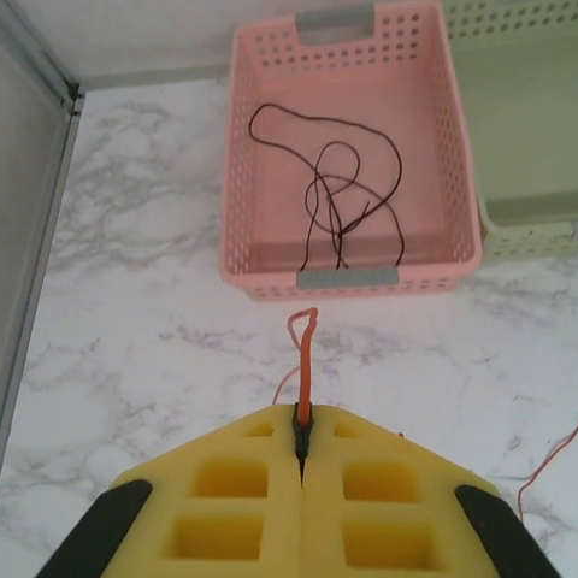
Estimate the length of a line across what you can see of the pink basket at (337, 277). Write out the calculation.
Actual span ≈ 21.3 cm
Edges: (227, 157), (468, 143)
Span in pixels = √((468 - 227)² + (157 - 143)²) = 241 px
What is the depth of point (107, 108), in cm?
58.4
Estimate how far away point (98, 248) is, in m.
0.51
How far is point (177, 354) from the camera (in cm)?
45.4
